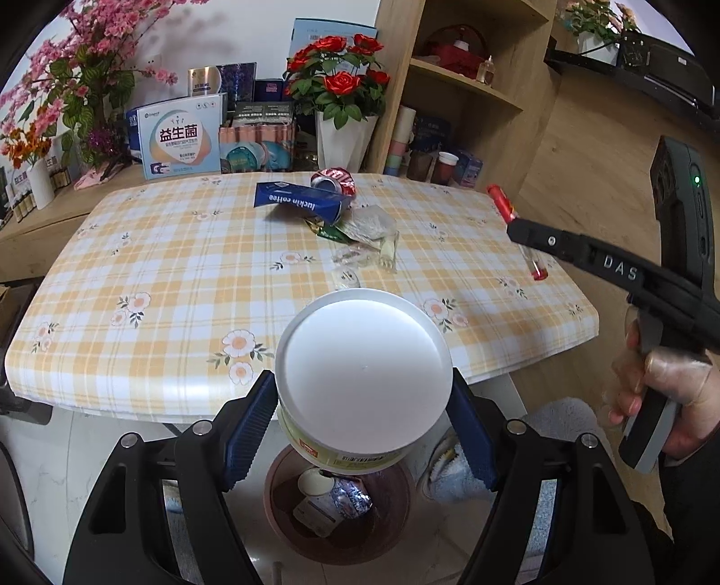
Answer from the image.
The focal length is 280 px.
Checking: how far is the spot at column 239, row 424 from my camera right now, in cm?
7.3 cm
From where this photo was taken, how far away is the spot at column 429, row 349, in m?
0.110 m
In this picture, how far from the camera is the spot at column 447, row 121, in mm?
872 mm
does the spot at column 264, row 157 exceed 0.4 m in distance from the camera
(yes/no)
yes
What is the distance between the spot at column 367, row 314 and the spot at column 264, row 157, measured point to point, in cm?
66.9 cm
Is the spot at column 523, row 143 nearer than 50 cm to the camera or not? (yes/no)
no
